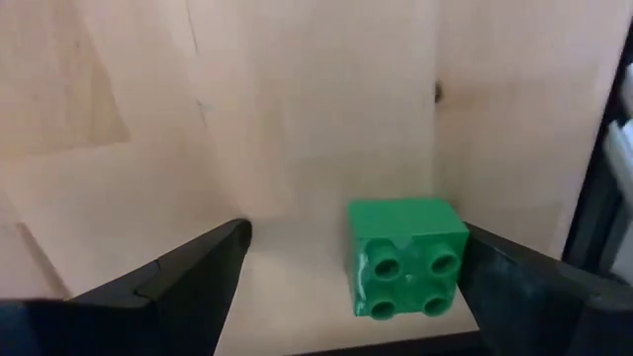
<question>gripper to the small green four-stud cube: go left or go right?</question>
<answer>Right.</answer>
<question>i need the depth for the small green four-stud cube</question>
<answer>90 mm.</answer>
